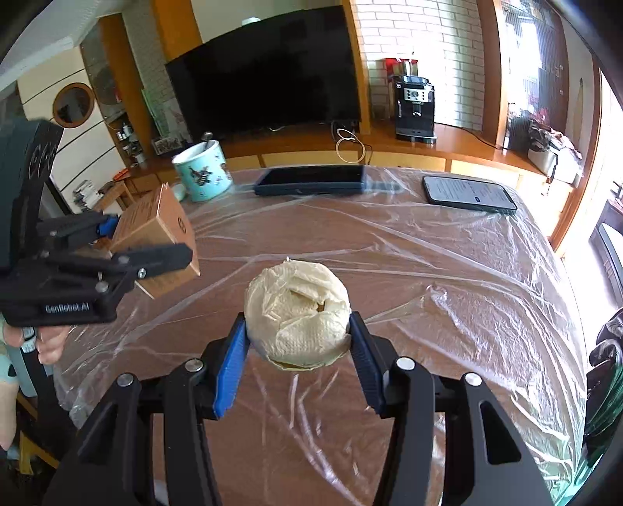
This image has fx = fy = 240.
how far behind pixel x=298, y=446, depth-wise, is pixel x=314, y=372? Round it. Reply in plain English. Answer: Close to 4 cm.
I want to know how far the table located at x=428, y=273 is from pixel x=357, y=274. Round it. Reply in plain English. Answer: I'd say 7 cm.
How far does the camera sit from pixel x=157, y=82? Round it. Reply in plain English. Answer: Around 148 cm.
